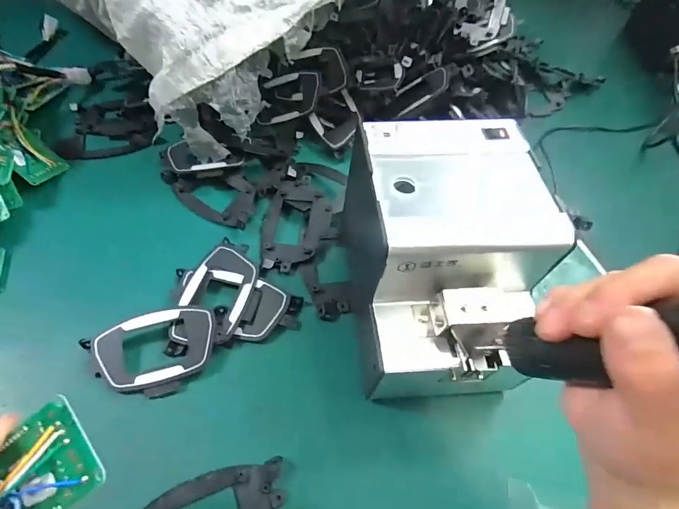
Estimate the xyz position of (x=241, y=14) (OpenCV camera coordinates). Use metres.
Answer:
(-0.097, -0.235, 0.378)

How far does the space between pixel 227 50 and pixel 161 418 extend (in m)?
0.341

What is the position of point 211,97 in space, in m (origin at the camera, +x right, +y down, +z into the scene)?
(-0.130, -0.157, 0.383)

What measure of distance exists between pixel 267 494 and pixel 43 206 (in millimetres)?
372

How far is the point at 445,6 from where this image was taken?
0.550 m

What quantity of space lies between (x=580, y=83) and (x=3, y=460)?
2.525ft

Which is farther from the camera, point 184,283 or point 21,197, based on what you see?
point 21,197

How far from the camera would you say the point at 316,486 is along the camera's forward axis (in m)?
0.287

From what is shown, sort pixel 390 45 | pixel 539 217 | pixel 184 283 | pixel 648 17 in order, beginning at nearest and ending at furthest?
pixel 539 217 < pixel 184 283 < pixel 390 45 < pixel 648 17

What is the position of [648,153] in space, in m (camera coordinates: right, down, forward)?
(0.405, -0.133, 0.552)

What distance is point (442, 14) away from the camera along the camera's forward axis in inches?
21.74

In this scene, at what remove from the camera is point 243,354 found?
34.0 cm

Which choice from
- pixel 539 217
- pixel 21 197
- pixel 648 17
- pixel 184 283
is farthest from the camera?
pixel 648 17

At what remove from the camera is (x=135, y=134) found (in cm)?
46.9

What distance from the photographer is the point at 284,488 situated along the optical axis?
0.937 feet

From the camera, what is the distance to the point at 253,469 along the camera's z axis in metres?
0.289

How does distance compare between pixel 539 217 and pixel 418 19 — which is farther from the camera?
pixel 418 19

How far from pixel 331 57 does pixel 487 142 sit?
0.864 ft

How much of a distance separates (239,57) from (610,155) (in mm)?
492

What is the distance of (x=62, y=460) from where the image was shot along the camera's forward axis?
0.592ft

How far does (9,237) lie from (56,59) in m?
0.346

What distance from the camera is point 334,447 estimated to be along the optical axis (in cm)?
30.3

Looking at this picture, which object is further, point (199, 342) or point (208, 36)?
point (208, 36)
